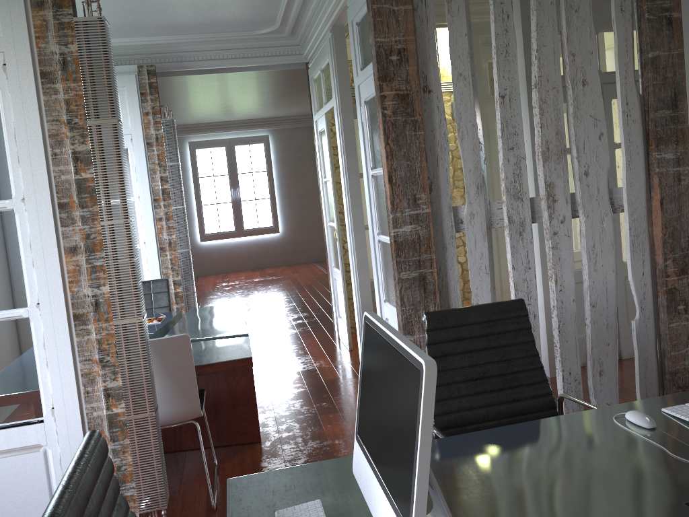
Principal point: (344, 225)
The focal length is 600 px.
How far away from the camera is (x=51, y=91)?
2.31 metres

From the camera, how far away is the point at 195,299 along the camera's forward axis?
18.0ft

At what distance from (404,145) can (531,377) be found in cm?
106

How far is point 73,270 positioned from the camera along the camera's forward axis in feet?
7.75

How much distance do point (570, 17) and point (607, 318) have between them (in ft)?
4.56

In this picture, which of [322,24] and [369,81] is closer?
[369,81]

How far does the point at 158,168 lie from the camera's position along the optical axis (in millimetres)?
5396

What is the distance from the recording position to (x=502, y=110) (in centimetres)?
263

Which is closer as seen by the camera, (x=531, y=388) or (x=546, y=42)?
(x=531, y=388)

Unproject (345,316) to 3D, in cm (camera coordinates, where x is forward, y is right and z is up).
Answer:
(550, 1, -84)

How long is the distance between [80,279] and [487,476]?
5.55ft

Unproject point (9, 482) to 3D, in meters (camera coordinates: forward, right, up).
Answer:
(2.39, -1.34, -1.03)

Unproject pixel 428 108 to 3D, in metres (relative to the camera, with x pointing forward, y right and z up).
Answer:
(2.56, 0.36, 0.50)

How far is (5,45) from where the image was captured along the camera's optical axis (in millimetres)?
2286

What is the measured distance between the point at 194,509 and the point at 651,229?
2.62 meters

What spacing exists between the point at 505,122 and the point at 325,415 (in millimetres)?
2390

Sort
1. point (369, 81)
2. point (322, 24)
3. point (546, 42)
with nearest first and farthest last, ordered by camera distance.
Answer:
1. point (546, 42)
2. point (369, 81)
3. point (322, 24)

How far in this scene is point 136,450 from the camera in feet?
7.96

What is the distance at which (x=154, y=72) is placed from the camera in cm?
535

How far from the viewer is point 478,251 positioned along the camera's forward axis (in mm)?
2639

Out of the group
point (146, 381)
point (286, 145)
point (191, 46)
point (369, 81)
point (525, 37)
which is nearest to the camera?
point (146, 381)

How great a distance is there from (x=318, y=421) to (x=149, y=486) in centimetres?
164

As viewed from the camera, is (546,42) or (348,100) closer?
(546,42)
